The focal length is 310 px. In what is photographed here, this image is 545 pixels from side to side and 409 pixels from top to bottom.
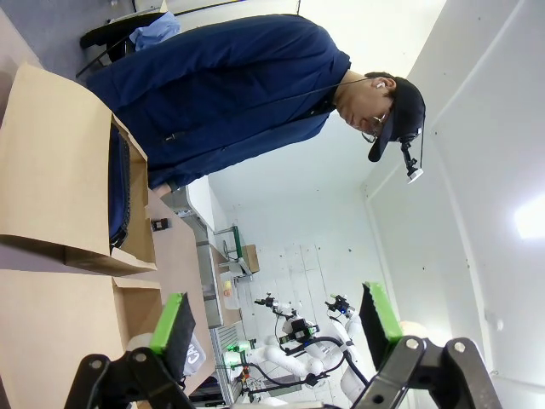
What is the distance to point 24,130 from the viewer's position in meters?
0.273

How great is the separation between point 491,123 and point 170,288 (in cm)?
218.3

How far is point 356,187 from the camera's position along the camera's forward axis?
3800 mm

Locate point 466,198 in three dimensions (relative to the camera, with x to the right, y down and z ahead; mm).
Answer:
(1513, -79, 2087)

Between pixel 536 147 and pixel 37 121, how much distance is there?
2172mm

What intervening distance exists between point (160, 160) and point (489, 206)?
84.08 inches

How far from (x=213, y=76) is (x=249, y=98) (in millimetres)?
102

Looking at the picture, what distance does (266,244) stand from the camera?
11.589 ft

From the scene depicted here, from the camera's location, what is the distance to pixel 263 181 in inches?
141.57

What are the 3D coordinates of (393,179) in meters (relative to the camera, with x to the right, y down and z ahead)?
(1.323, -0.323, 3.184)

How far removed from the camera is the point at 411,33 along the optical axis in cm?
219.2

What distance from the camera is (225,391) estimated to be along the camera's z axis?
1.868 metres

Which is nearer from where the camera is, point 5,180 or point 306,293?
point 5,180

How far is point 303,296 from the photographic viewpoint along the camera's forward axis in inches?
128.18

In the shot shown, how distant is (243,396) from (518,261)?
7.513 feet

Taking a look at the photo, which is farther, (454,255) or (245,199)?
(245,199)

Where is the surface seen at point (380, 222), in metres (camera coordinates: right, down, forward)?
(1.300, 0.165, 3.571)

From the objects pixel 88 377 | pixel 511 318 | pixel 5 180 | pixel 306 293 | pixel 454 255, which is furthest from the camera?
pixel 306 293

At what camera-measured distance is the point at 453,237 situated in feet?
7.384

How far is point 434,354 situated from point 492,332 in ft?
8.097

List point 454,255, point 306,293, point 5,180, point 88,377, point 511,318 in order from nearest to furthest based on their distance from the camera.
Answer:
1. point 88,377
2. point 5,180
3. point 511,318
4. point 454,255
5. point 306,293

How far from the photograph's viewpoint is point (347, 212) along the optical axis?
11.977 ft
